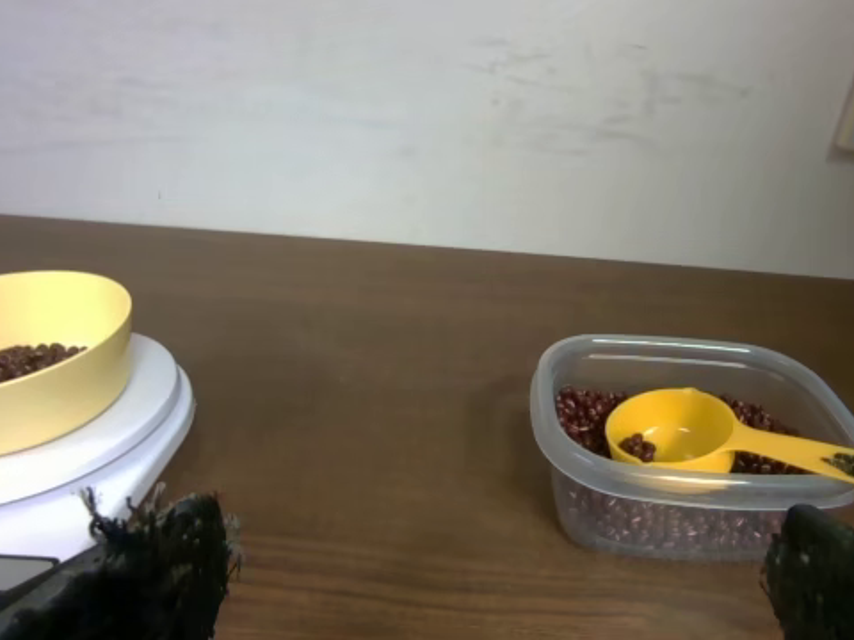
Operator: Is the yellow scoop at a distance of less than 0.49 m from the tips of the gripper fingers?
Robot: Yes
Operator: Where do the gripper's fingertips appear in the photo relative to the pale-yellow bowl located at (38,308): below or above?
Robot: Below
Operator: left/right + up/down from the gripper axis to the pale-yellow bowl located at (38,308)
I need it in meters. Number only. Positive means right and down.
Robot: (-0.271, 0.060)
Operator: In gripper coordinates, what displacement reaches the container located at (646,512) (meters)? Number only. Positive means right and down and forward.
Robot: (0.064, 0.119, 0.131)
